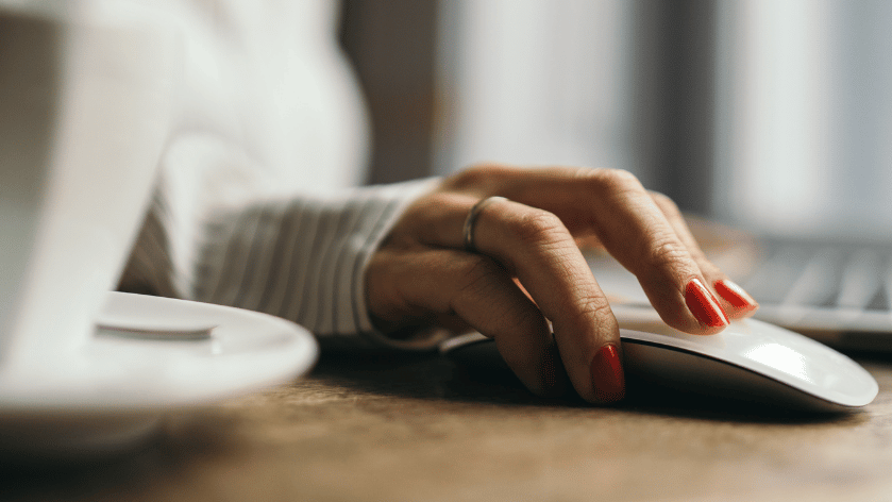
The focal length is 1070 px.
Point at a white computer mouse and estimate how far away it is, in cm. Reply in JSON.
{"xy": [722, 363], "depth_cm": 25.2}
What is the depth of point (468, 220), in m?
0.311
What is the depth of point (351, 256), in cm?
33.4
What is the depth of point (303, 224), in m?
0.363
